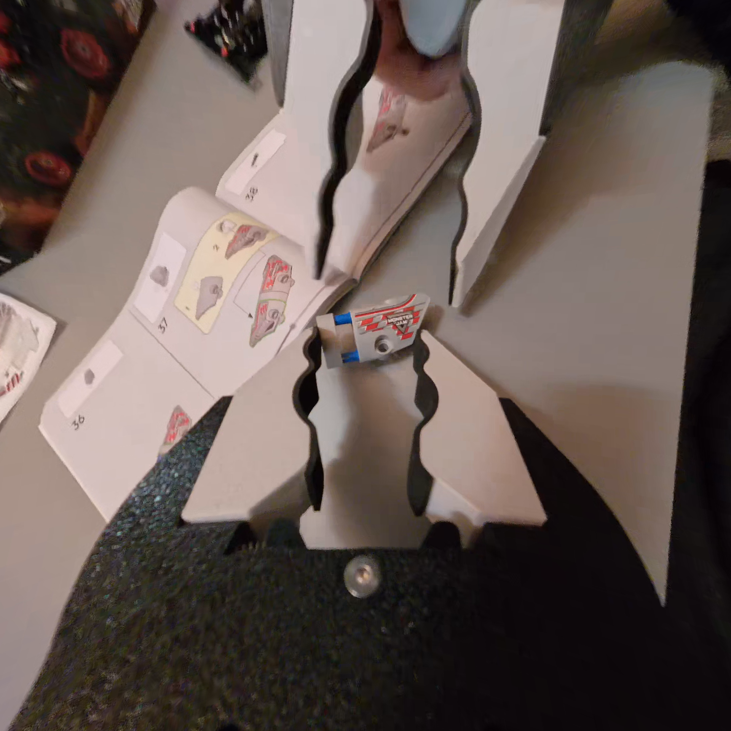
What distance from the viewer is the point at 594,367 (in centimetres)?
13.9

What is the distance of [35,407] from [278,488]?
24.6cm

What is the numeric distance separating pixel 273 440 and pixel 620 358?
151mm

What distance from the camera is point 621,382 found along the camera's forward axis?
0.135 metres

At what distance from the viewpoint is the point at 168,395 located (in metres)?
0.184

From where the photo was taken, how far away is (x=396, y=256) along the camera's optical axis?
174 mm

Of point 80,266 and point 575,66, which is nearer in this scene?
point 575,66

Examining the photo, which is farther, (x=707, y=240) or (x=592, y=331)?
(x=707, y=240)

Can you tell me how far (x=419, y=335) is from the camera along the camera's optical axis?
129mm

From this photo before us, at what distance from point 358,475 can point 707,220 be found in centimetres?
27.6

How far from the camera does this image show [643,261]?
14.4cm

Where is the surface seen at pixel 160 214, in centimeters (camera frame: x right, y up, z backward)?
(-15.0, 11.0, -22.3)

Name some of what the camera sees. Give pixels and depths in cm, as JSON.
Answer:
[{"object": "dark printed box", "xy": [59, 99], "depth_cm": 23.6}, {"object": "open instruction booklet", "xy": [198, 316], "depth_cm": 18.6}, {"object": "small grey lego assembly", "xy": [389, 330], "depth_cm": 14.2}]

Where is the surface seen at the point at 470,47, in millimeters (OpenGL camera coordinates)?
(32, 97, -93)

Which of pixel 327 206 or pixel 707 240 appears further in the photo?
pixel 707 240

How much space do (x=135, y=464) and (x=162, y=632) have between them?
0.565 ft

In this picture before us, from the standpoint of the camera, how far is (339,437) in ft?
0.515

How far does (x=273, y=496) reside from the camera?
6.6cm
